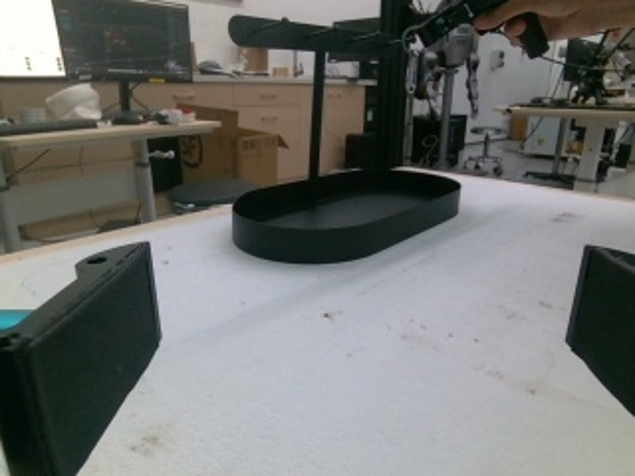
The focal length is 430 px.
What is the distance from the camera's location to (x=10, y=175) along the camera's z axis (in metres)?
1.827

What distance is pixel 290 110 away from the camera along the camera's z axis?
3010 millimetres

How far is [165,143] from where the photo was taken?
239.3cm

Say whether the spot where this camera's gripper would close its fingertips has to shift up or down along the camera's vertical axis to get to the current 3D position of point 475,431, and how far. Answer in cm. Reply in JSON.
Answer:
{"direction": "down", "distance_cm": 7.5}

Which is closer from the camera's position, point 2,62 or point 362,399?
point 362,399

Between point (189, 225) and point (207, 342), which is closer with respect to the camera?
point (207, 342)

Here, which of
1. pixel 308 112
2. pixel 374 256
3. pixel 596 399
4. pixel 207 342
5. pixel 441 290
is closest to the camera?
pixel 596 399

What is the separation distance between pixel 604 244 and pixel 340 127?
2.979m

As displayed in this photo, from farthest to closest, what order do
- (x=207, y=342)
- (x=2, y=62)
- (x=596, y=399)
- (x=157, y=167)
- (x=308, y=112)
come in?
(x=308, y=112), (x=157, y=167), (x=2, y=62), (x=207, y=342), (x=596, y=399)

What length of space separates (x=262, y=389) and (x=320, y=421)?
3.4 centimetres

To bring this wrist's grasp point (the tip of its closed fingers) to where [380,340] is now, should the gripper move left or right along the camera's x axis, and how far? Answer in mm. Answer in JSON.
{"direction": "right", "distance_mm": 26}

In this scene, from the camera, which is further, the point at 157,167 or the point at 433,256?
the point at 157,167

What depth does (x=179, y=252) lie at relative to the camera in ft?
1.231

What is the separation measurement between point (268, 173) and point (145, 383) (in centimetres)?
227.4

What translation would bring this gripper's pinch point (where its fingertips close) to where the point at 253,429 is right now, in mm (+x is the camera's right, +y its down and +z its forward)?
(-37, 74, 68)

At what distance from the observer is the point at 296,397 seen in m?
0.200

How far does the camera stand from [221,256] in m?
0.366

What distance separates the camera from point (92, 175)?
1840 mm

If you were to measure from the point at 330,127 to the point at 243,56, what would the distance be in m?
0.784

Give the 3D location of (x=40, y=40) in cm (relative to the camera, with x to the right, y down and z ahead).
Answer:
(-95.4, -68.1, 147.7)

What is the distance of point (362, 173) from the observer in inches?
22.84

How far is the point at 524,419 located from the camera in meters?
0.187

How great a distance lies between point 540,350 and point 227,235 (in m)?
0.284

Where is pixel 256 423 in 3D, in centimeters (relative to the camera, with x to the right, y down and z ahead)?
(-2.6, 8.0, 18.5)

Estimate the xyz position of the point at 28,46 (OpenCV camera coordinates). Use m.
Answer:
(-0.979, -0.650, 1.453)

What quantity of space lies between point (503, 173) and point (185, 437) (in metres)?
3.778

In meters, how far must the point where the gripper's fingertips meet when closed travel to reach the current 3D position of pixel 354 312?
0.168
